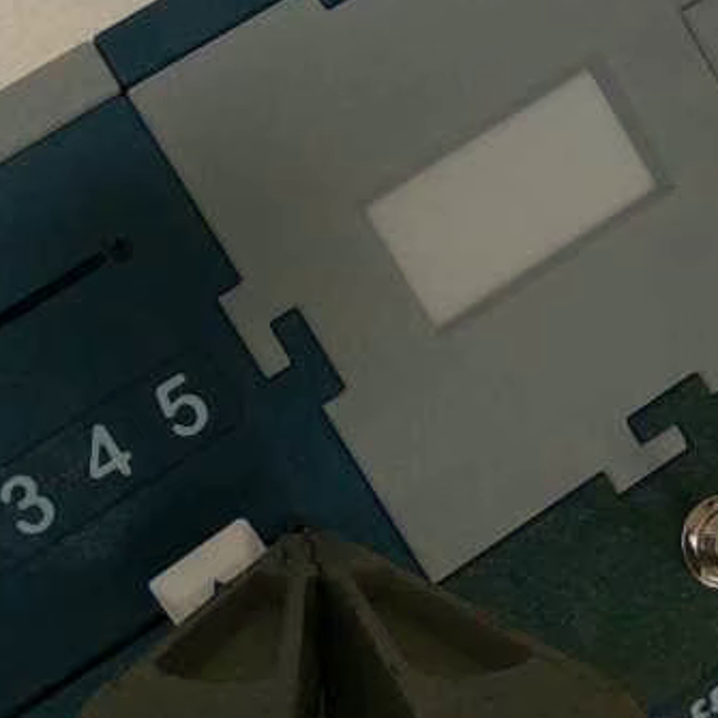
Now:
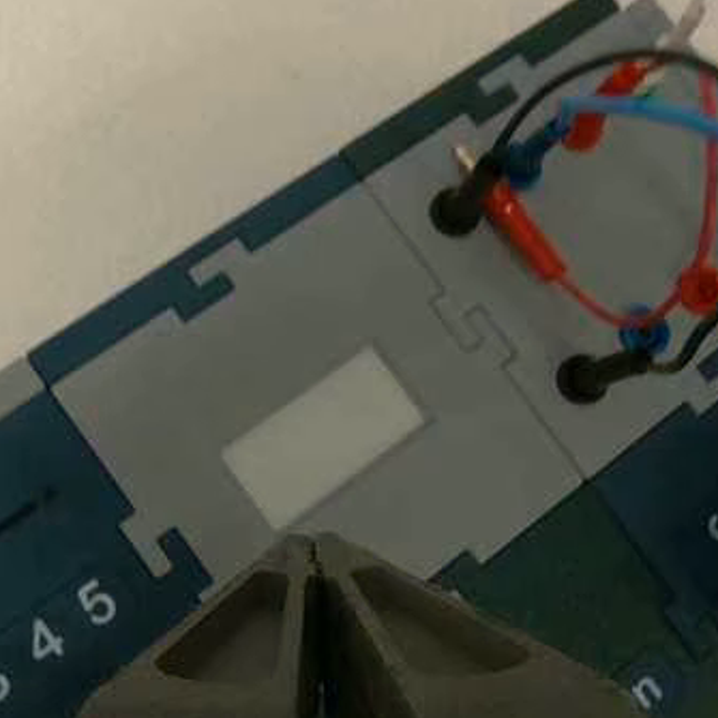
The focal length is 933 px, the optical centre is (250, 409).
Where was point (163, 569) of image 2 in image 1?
[277, 365]
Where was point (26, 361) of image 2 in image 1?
[93, 47]
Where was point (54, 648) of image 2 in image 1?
[119, 466]
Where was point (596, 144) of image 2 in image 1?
out of view
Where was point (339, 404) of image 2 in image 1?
[539, 150]
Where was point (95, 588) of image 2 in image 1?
[180, 386]
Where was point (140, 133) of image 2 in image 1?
out of view
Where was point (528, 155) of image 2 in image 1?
out of view
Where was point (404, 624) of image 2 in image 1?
on the gripper
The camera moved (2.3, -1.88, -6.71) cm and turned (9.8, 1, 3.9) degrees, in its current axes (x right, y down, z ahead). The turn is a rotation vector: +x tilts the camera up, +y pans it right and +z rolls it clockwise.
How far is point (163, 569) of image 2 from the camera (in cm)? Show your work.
Same point in image 1: (277, 365)
Lens distortion: small
Corrected for the turn = (277, 365) rotated by (-9.8, -1, -3.9) degrees = (263, 524)
Disparity in x = 263 - 163 = 100 px
Pixels from centre = 263 - 250 = 13 px
Depth = (focal length · move right - pixels from centre · move ahead) / disparity = (933 · 2.3 - 13 · (-6.71)) / 100 = (2145.9 - (-87.23)) / 100 = 2233.13 / 100 = 22.3 cm
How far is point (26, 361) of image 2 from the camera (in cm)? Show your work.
Same point in image 1: (93, 47)
Lens distortion: small
Corrected for the turn = (93, 47) rotated by (-9.8, -1, -3.9) degrees = (66, 231)
Disparity in y = 231 - 361 = -130 px
Pixels from centre = 231 - 409 = -178 px
Depth = (focal length · move down - pixels from centre · move ahead) / disparity = (933 · (-1.88) - (-178) · (-6.71)) / (-130) = (-1754.04 - 1194.38) / (-130) = -2948.42 / (-130) = 22.7 cm
